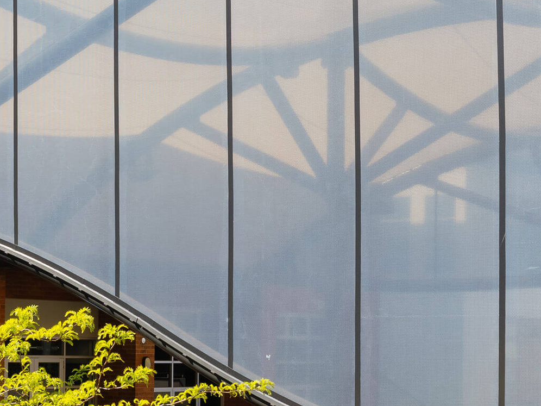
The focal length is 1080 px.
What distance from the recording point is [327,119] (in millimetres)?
11783

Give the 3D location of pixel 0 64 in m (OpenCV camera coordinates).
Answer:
(-3.60, -1.84, 14.37)

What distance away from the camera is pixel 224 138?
12.5 metres

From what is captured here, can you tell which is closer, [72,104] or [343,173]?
[343,173]

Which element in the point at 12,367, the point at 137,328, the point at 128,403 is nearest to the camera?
the point at 128,403

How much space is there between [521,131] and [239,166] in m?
3.36

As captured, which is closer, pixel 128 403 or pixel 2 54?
pixel 128 403

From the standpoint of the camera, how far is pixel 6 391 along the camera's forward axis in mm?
10149

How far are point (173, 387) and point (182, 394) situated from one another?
21127mm

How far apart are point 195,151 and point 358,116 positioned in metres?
2.19

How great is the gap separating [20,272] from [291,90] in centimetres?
1664

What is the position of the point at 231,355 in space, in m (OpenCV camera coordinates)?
(-0.45, 1.73, 12.35)

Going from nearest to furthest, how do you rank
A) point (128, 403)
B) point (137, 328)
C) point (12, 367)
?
point (128, 403), point (137, 328), point (12, 367)

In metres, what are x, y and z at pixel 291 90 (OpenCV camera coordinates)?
(0.23, -1.25, 12.05)

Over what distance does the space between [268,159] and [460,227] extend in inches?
96.7

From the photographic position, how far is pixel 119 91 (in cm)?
1341

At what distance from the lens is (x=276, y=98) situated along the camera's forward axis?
1219 cm

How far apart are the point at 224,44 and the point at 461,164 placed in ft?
10.9

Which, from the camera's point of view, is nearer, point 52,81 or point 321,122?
point 321,122

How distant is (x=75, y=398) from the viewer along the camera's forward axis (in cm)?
972

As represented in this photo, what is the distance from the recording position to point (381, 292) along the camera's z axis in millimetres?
11321

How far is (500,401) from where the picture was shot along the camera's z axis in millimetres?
10562

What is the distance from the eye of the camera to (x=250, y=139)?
40.6 feet
